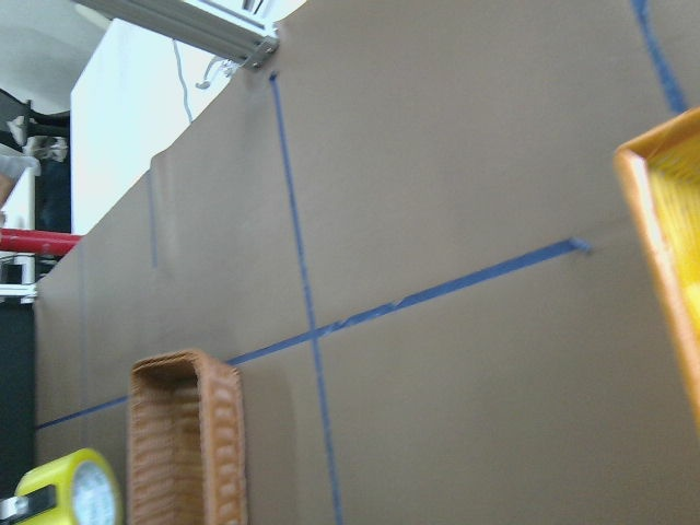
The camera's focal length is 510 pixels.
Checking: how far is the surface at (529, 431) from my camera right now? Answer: About 0.39 m.
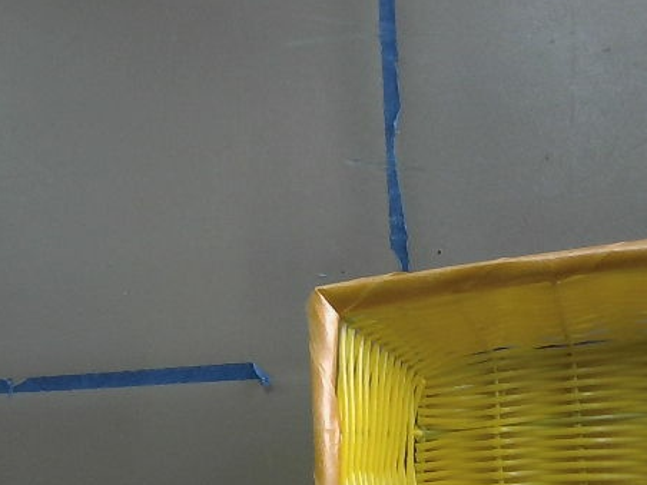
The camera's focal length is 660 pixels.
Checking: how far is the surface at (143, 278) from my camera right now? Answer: About 0.42 m.
